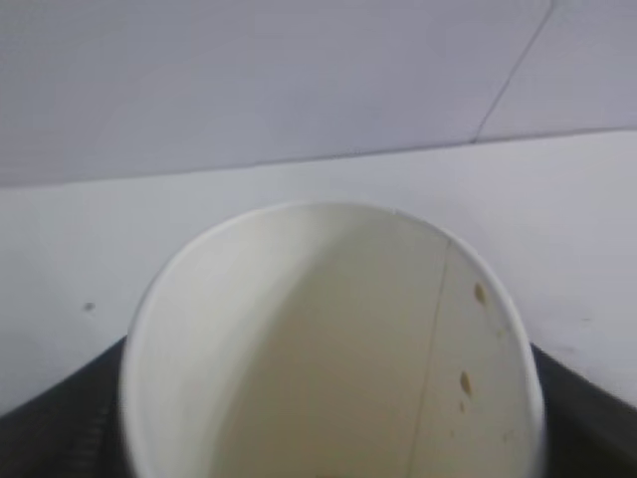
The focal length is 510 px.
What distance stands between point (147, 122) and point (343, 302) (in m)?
0.262

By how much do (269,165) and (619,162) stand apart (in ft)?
1.174

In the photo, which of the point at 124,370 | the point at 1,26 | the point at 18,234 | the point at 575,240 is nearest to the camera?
the point at 124,370

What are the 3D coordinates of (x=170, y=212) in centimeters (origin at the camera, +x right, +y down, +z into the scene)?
(-11.0, -0.9, 36.5)

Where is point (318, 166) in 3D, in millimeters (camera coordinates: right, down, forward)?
(-5, -49, 428)

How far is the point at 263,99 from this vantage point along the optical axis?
0.363 m

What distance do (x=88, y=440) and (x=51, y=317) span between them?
0.258 metres

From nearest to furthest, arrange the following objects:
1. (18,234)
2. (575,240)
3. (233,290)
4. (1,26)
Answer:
(233,290)
(1,26)
(18,234)
(575,240)

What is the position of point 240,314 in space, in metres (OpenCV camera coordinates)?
(-0.021, 0.022, 0.127)

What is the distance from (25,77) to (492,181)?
36.5cm

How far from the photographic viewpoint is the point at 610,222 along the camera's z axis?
1.491 feet

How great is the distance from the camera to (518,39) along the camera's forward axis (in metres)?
0.393

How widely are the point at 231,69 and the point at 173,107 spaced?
4.7 centimetres

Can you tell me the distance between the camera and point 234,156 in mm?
397

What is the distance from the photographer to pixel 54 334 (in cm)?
29.0

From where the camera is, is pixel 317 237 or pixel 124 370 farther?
pixel 317 237

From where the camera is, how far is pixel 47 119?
329 mm

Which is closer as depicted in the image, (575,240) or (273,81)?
(273,81)

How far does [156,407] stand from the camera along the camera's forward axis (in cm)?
9.9

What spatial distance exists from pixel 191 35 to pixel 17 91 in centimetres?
10.9

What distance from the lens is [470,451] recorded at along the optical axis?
109 millimetres

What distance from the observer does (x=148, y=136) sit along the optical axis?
359mm

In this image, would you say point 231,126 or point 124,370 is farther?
point 231,126
